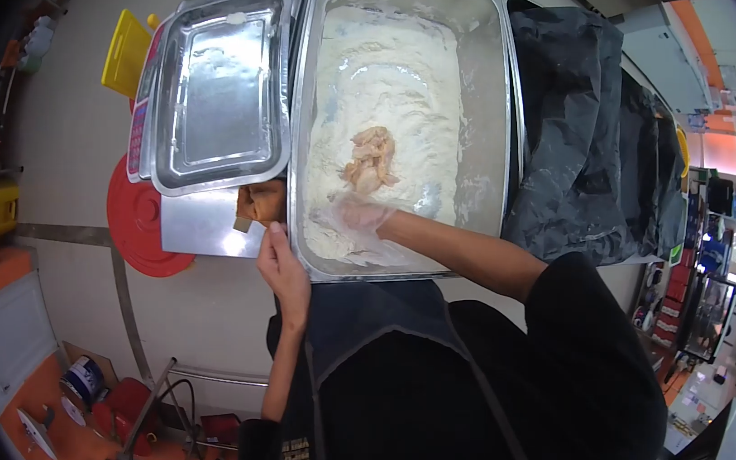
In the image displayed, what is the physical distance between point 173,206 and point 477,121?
1.895 ft

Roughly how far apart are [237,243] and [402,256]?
11.77 inches

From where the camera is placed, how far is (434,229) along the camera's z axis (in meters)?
0.366

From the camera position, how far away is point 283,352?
0.332 m

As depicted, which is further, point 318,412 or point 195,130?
point 195,130

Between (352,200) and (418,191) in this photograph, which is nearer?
(352,200)

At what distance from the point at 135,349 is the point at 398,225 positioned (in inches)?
75.45

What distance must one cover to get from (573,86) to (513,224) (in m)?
0.276

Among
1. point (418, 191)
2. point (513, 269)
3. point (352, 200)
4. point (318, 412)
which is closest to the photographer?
point (318, 412)

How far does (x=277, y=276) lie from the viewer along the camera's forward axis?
1.055 feet

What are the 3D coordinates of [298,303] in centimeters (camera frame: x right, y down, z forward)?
(-8.6, 9.0, 32.7)

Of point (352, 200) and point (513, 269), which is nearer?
point (513, 269)

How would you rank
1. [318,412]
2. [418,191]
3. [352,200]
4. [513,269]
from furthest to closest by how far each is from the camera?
[418,191] > [352,200] > [513,269] > [318,412]

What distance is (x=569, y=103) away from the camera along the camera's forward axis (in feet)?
1.113

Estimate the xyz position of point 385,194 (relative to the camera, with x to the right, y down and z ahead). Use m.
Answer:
(0.031, -0.063, 0.502)

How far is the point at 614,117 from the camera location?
411 millimetres

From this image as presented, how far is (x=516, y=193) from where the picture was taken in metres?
0.394

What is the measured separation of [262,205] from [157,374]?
5.907 feet

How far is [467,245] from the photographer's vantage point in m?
0.349

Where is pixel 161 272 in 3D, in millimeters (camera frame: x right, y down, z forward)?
(-812, 153, 869)

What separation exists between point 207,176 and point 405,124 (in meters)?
0.351

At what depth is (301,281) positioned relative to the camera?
0.328 metres

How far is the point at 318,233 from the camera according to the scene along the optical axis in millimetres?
423
